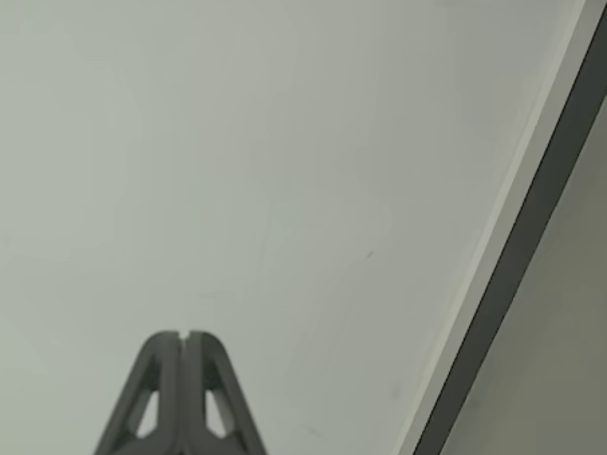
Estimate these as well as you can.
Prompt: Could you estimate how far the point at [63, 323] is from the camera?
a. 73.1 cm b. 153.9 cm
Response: a

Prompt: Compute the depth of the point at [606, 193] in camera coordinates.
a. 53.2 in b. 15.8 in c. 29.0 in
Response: c

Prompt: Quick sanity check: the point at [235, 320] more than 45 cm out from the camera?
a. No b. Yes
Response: b

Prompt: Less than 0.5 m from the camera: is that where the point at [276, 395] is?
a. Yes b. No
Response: b

